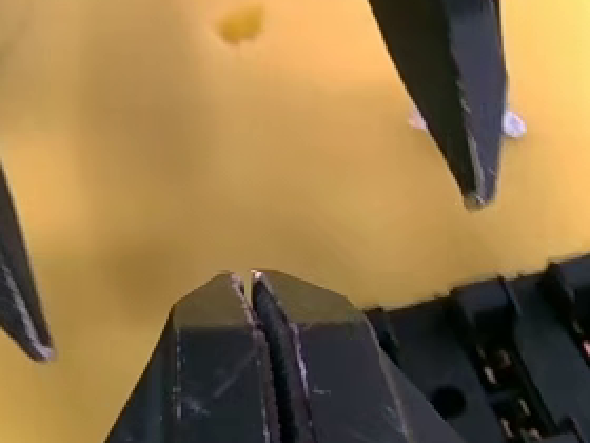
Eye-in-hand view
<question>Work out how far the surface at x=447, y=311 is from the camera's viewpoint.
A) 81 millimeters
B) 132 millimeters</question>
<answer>B)</answer>
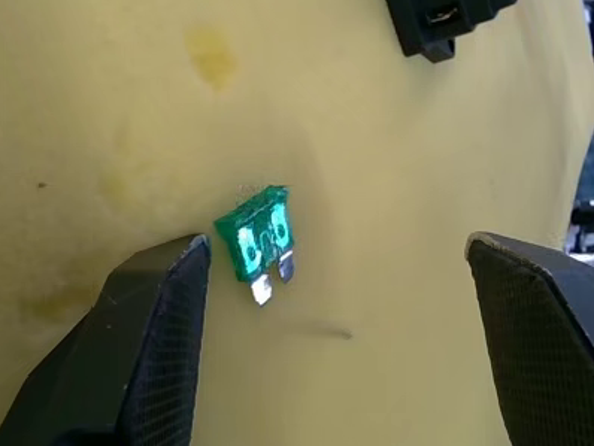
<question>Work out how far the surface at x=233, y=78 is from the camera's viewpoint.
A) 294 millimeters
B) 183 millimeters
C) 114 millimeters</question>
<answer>C)</answer>
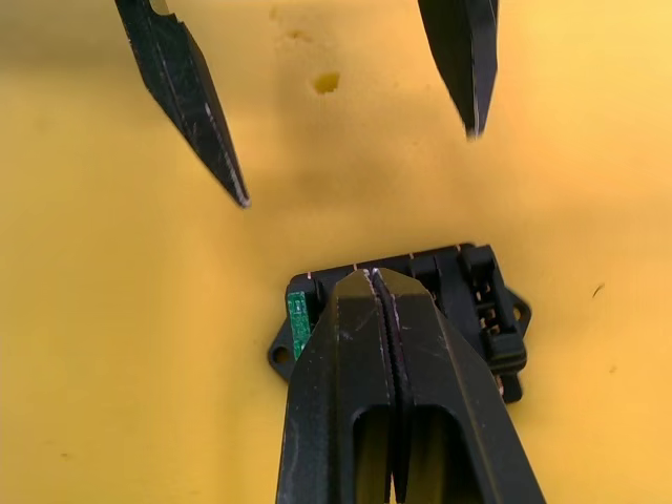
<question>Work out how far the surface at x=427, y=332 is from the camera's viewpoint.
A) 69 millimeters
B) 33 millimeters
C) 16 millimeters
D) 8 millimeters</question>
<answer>A)</answer>
